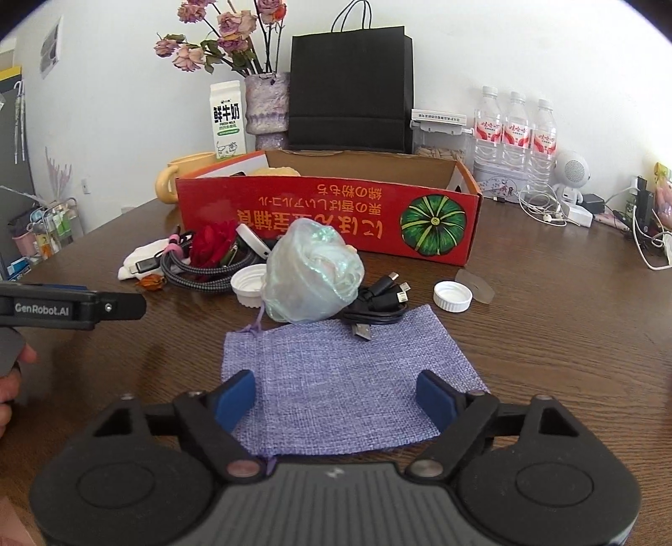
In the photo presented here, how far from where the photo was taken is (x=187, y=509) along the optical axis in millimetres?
40

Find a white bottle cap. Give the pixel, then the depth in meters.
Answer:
(452, 296), 0.224 meters

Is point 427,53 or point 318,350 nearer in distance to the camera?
point 318,350

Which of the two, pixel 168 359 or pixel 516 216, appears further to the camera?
pixel 516 216

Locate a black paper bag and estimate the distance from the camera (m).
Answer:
(351, 88), 0.514 m

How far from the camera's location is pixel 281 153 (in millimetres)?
483

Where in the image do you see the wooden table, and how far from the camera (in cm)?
[567, 336], 19.5 cm

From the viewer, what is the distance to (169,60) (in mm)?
682

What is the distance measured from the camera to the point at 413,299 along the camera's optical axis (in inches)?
9.34

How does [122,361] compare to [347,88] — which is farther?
[347,88]

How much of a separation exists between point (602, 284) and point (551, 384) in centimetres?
21.0

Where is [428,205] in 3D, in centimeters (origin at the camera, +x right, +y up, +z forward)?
(8.0, 8.5, 25.4)

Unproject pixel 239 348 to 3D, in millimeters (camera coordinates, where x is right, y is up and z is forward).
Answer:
(-60, -28, 185)

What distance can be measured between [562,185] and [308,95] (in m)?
0.572

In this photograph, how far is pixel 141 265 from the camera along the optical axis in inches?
9.52

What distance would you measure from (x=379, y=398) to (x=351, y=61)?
0.620 m

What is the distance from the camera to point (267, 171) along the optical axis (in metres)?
0.392

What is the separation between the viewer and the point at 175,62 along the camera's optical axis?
45.8 cm

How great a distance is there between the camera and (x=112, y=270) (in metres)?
0.291

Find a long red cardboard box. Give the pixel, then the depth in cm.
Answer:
[328,214], 28.7 cm

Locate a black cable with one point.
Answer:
[380,305]

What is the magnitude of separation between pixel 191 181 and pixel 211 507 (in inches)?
13.50

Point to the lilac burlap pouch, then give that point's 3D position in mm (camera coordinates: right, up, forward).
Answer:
(351, 389), at (8, -45, 162)
